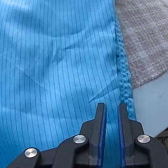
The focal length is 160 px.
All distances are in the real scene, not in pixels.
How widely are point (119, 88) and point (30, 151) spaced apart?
0.108m

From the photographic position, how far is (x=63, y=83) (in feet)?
0.508

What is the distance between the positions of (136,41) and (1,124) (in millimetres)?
179

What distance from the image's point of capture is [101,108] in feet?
0.370

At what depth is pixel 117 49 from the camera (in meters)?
0.169

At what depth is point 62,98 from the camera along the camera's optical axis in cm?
15.0

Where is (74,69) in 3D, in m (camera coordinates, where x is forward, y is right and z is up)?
(0.161, -0.009, 0.014)

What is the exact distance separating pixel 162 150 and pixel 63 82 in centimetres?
11.2

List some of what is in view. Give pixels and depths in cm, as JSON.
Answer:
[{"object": "pinkish checked cloth", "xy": [167, 7], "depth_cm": 21.8}, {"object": "light blue pinstriped garment", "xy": [25, 20], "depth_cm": 16.6}]

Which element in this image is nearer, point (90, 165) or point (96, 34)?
point (90, 165)

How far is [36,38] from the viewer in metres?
0.163

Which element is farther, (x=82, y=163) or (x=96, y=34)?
(x=96, y=34)

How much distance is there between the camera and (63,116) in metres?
0.145

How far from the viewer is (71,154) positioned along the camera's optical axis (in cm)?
7.1

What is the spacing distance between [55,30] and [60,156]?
140mm

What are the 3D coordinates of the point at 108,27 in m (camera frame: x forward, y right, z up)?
(0.175, 0.028, 0.065)

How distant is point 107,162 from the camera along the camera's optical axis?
137 mm
